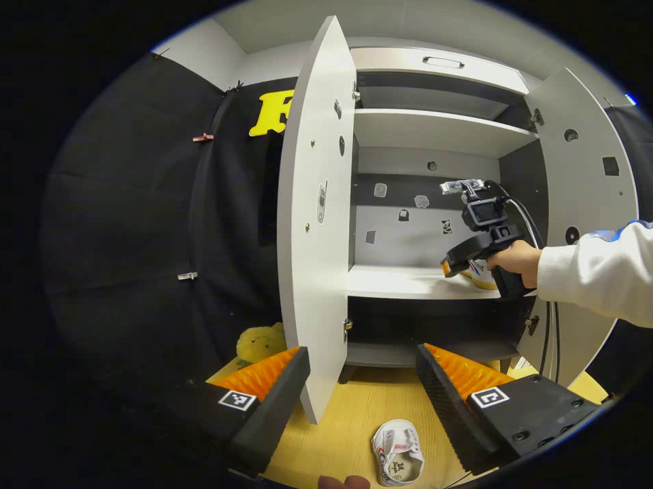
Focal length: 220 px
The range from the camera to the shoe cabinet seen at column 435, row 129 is 43.4 cm.
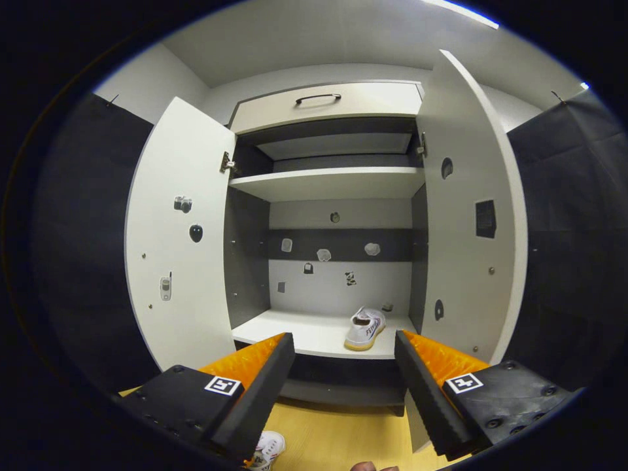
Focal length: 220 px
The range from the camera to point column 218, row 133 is 40.7 cm.
